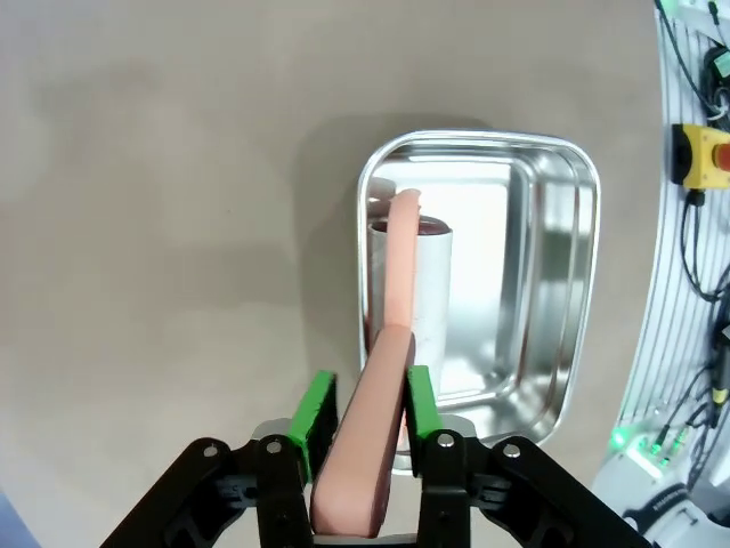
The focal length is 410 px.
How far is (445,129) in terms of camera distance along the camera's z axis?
16.8 cm

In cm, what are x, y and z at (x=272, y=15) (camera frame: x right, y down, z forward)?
(-4.9, -14.4, 18.9)

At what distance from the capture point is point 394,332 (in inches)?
6.69

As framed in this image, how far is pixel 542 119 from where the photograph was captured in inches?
8.96

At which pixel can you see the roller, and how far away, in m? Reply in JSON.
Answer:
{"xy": [419, 289], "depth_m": 0.196}

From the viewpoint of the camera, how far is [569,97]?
0.226 metres

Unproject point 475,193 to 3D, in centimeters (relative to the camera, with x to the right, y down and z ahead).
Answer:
(6.6, -5.1, 23.5)

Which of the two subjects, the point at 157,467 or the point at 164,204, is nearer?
the point at 164,204

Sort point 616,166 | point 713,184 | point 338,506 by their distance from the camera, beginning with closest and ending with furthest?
1. point 338,506
2. point 616,166
3. point 713,184

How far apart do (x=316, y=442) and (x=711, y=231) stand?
0.643 meters

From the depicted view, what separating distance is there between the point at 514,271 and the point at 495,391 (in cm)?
8.5

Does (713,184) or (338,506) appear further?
(713,184)

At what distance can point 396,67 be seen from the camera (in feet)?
0.683

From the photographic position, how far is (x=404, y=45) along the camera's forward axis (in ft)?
0.671

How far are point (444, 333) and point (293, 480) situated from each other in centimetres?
13.7

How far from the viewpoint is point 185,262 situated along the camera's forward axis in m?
0.222

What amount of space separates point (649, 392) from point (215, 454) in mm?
658

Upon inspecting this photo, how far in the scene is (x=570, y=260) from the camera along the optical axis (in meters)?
0.214
